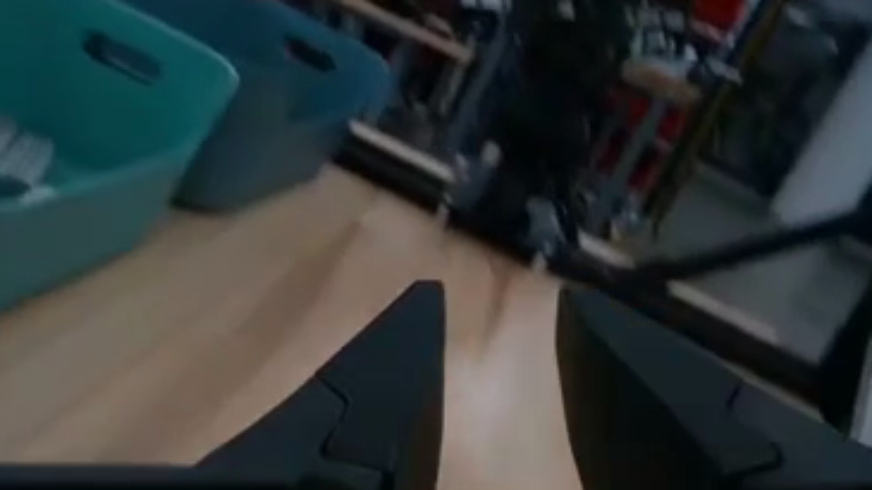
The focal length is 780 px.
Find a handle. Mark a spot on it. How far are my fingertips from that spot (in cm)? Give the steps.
Where the fingertips would meet: pixel (514, 327), depth ~ 11.0 cm
Handle: pixel (106, 51), depth ~ 50.4 cm
Forward = object depth - fingertip depth = 50.4 - 11.0 = 39.4 cm
Right of the fingertips ~ -23.0 cm
Down from the fingertips ~ -11.1 cm
Straight-line distance = sqrt(forward**2 + right**2 + down**2) = sqrt(39.4**2 + (-23.0)**2 + (-11.1)**2) = 47.0 cm
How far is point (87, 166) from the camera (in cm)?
51.1
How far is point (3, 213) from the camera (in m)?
0.311
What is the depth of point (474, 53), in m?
2.833
